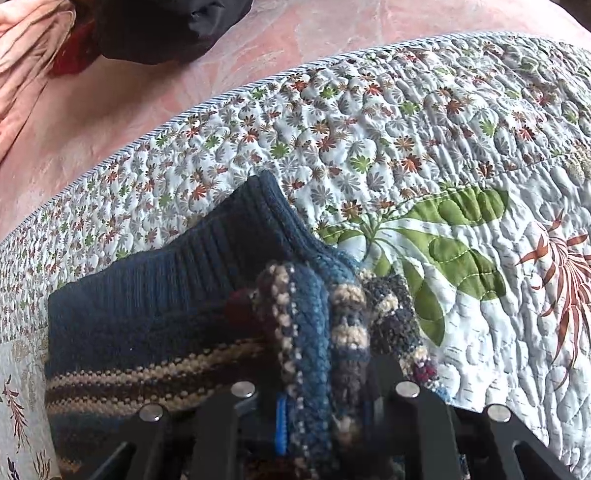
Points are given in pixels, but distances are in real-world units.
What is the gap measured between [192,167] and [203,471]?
0.708 feet

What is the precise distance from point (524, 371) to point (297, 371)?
5.55 inches

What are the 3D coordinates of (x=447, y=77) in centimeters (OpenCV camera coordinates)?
(11.7, -13.3, 19.5)

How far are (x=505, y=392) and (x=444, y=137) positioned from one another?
16.8 centimetres

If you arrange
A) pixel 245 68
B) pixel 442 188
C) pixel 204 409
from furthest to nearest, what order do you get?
1. pixel 245 68
2. pixel 442 188
3. pixel 204 409

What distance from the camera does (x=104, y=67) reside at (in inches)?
14.92

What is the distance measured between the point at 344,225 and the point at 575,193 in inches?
6.83

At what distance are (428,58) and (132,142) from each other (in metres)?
0.285

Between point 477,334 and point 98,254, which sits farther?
point 98,254

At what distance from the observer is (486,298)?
0.470 feet

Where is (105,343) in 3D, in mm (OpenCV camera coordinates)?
(-119, 61, 152)

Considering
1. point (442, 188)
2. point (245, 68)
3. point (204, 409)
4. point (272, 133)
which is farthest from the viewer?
point (245, 68)

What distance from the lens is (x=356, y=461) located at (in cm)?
6.9

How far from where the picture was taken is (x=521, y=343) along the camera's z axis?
0.428 ft

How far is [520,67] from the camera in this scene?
18.6cm

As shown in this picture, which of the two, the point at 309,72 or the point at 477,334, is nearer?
the point at 477,334

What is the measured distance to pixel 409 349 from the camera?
0.386ft

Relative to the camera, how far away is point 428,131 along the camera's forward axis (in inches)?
7.27

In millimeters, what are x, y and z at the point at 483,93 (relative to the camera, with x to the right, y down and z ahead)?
(144, -120, 184)

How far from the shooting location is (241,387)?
79 millimetres

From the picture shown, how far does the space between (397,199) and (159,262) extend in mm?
158

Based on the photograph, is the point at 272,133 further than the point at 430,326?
Yes

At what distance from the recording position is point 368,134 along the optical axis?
194mm
